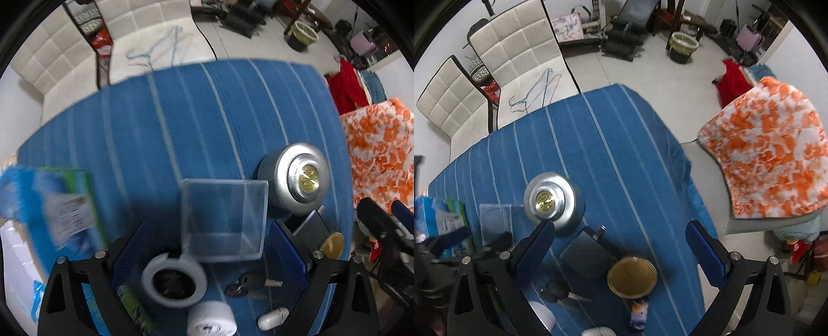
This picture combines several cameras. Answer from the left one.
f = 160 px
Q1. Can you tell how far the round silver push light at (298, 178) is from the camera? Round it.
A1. 12 centimetres

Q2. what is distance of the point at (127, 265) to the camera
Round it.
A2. 7 centimetres

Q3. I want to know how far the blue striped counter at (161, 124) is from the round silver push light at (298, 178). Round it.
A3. 15 centimetres

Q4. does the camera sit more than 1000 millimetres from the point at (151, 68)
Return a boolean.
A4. false

